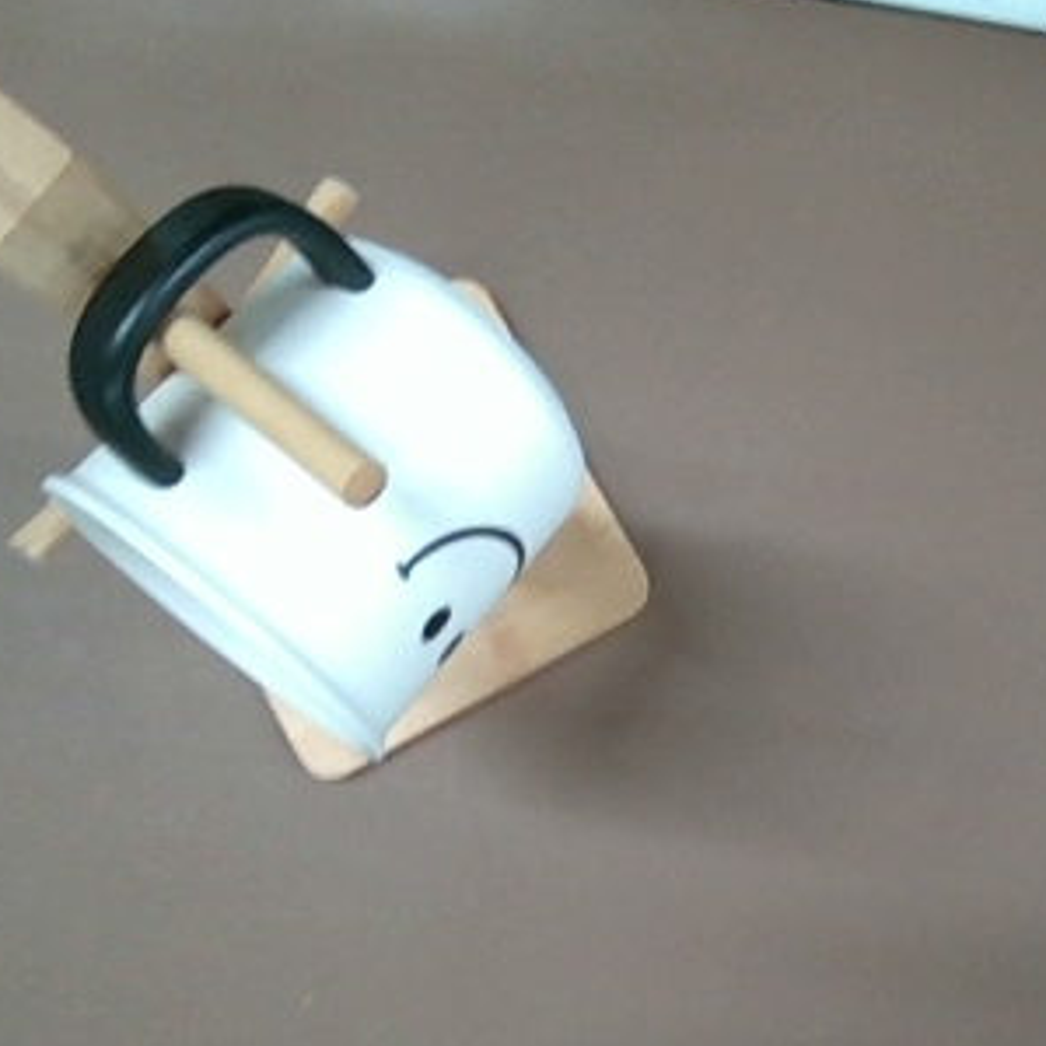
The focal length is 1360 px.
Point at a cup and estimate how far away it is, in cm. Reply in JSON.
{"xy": [341, 603], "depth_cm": 27.9}
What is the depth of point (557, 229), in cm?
58.1
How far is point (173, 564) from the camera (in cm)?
27.0
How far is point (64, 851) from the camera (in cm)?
55.9
